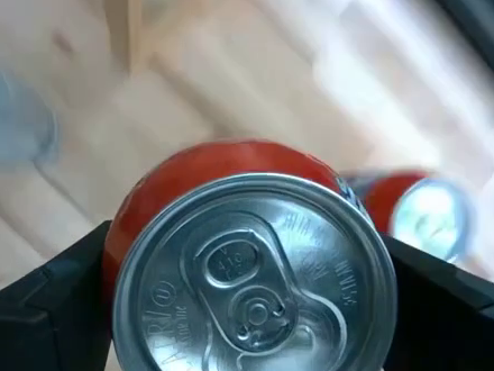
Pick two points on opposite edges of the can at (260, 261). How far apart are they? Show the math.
Real size ≈ 5.8 cm
Endpoints: (104, 263), (390, 261)
Size in pixels = √((390 − 104)² + (263 − 261)²) = 286 px
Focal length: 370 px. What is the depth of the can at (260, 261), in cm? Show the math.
Depth = focal length × real size / size in pixels = 370 × 5.8 / 286 = 7.5 cm
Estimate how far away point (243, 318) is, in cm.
6.9
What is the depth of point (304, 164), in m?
0.074
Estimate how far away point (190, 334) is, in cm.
6.9
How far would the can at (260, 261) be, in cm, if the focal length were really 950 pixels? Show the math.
Depth = focal length × real size / size in pixels = 950 × 5.8 / 286 = 19.3 cm
